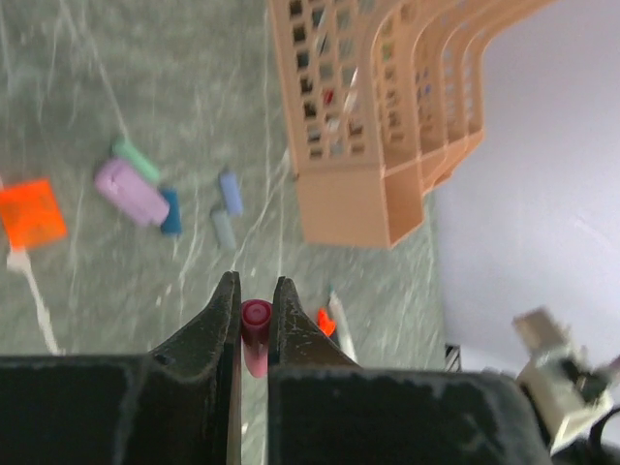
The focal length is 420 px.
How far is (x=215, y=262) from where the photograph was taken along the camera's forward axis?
12.36 inches

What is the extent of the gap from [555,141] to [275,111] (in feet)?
1.525

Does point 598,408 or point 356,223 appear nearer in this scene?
point 598,408

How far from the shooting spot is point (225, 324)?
0.312ft

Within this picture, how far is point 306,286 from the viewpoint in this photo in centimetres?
41.1

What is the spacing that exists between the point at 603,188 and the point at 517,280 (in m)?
0.188

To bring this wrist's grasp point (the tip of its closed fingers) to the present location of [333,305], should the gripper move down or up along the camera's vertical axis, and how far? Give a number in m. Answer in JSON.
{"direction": "down", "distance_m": 0.058}

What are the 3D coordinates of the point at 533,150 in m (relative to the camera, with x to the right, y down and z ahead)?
(0.332, -0.122, 0.645)

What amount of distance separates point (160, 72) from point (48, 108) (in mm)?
79

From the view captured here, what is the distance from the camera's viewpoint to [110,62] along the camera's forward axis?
0.241 meters

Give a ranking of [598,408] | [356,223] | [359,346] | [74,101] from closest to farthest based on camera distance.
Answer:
[74,101], [598,408], [356,223], [359,346]

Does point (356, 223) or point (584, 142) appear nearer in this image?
point (356, 223)

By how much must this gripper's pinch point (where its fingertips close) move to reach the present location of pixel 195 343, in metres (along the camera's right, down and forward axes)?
(-0.007, 0.004, -0.065)

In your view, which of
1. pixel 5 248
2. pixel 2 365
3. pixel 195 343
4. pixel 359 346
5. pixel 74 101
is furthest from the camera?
pixel 359 346

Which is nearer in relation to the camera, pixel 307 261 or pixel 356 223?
pixel 356 223

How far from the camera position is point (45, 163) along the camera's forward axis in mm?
213

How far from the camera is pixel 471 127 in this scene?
1.901 ft

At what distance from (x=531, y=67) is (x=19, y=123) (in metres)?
0.645

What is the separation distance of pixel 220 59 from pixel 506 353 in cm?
70.8

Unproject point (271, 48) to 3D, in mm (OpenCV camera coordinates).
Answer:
(-33, -158, 359)

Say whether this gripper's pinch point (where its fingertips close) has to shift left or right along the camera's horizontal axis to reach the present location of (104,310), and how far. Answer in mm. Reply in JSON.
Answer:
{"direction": "left", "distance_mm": 107}

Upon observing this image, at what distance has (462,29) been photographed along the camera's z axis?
0.514m

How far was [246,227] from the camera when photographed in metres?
0.341

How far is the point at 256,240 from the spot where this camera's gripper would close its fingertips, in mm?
204

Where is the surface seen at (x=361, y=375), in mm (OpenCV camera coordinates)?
(4, 11, 34)

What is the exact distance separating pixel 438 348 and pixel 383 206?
1.565 feet

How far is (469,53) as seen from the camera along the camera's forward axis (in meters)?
0.562
